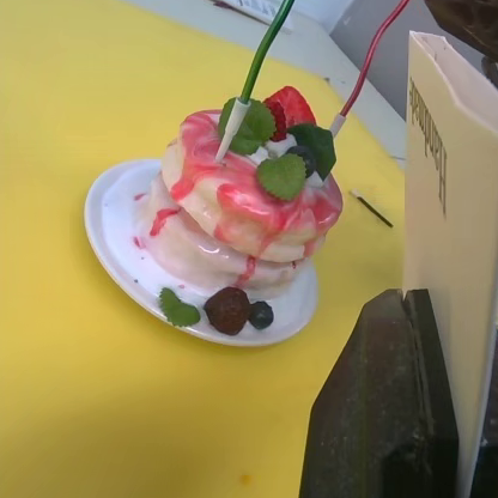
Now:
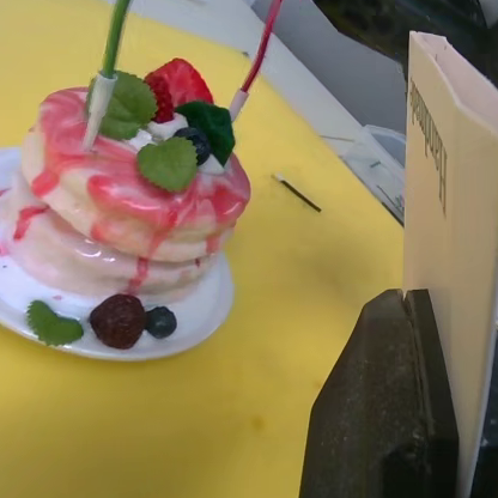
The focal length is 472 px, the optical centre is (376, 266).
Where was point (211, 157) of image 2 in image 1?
[314, 172]
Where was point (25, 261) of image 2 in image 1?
[158, 254]
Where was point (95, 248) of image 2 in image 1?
[215, 246]
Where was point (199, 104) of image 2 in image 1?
[306, 126]
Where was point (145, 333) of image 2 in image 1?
[248, 323]
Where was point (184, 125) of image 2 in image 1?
[294, 143]
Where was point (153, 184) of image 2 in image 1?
[269, 193]
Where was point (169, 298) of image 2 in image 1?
[268, 294]
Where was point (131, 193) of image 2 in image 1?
[250, 200]
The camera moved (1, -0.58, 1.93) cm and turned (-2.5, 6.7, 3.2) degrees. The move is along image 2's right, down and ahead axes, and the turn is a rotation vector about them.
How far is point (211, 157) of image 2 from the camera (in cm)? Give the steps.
Match in image 1: (314, 172)
Lens distortion: small
Corrected for the turn = (314, 172) rotated by (2.5, -6.7, -3.2) degrees = (250, 153)
Parallax in x = 250 - 211 = 39 px
Pixels from centre = 250 - 376 = -126 px
Depth = (focal length * move right - pixels from centre * move ahead) / parallax = (472 * 1 - (-126) * 1.93) / 39 = (472 - (-243.18)) / 39 = 715.18 / 39 = 18.3 cm
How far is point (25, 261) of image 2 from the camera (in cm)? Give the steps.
Match in image 1: (158, 254)
Lens distortion: too large to triangulate
Depth by eye: about 16.2 cm
